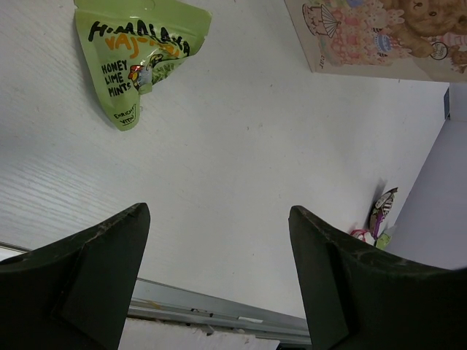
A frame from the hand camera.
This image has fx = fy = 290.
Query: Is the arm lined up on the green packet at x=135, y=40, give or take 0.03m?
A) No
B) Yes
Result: A) No
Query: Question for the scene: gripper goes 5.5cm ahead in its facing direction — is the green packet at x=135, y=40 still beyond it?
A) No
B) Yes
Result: B) Yes
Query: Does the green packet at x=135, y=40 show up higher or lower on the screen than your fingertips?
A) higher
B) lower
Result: A) higher
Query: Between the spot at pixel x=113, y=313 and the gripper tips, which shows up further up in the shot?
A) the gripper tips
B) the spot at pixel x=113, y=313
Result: A) the gripper tips
